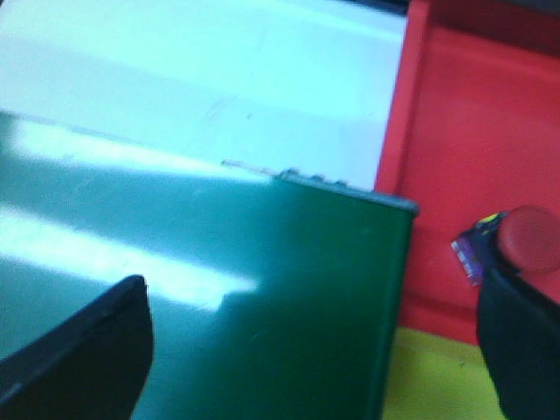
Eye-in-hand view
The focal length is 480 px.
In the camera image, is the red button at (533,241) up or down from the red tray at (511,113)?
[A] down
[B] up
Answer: A
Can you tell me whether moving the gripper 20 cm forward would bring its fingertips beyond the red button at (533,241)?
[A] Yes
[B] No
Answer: A
